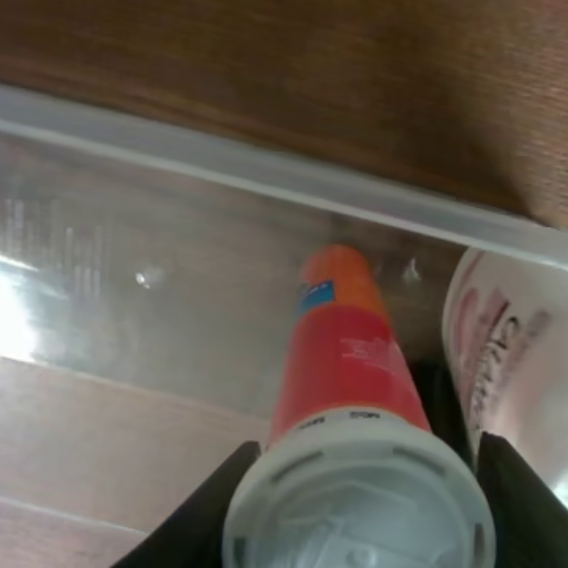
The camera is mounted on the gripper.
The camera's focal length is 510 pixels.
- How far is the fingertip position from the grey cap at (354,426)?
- About 2.8 cm.
